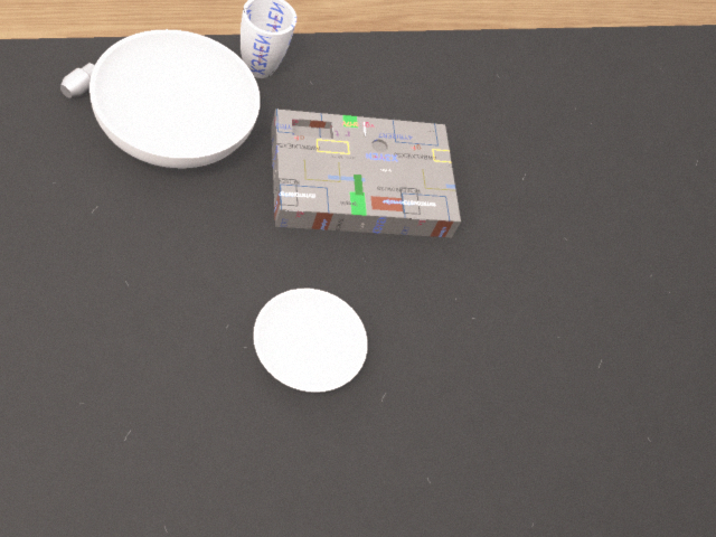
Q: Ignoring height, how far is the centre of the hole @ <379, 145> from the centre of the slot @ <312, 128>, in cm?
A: 6
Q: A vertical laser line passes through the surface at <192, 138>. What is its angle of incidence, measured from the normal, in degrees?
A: 0
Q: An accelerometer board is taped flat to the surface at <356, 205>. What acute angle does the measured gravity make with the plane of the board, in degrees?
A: 90
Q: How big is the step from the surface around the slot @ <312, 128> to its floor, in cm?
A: 1
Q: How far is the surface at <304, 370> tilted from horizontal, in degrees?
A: 2
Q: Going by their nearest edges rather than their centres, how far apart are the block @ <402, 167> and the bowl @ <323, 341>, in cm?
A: 7
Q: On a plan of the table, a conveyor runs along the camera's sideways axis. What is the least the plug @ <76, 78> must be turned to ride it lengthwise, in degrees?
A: 56
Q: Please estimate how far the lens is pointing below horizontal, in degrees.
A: 56
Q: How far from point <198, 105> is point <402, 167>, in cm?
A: 18
